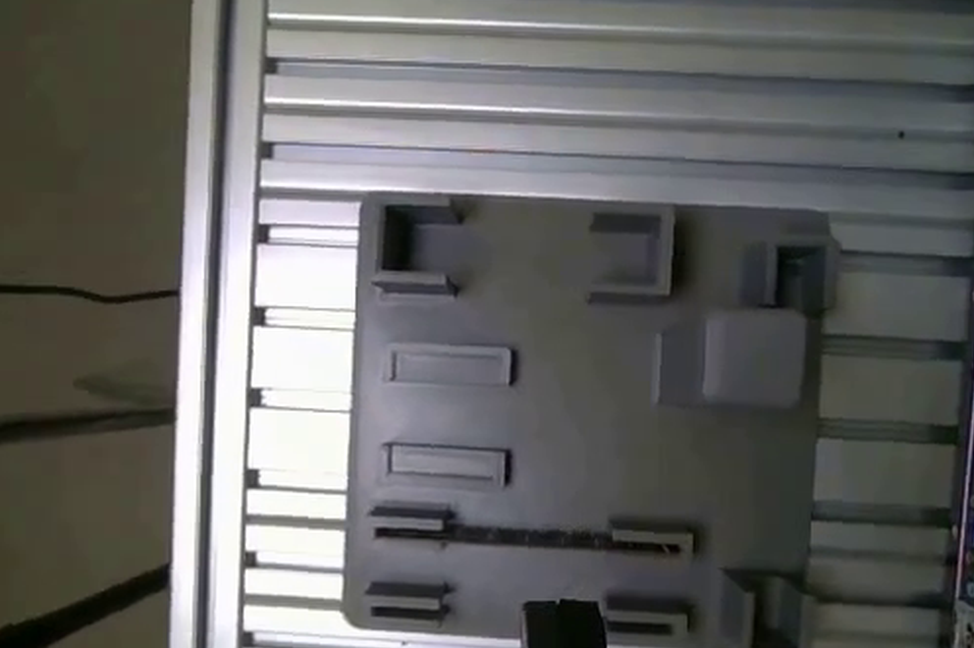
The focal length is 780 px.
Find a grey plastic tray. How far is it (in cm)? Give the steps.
Pixel: (586, 378)
Endpoints: (354, 406), (816, 435)
Span in the image = sqrt((816 - 354)^2 + (435 - 406)^2) = 463 px
Real span: about 21.5 cm
Depth = focal length * real span / span in the image = 780 * 21.5 / 463 = 36.2 cm
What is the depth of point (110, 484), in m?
1.17
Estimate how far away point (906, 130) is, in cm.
35.4
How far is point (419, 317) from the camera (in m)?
0.36
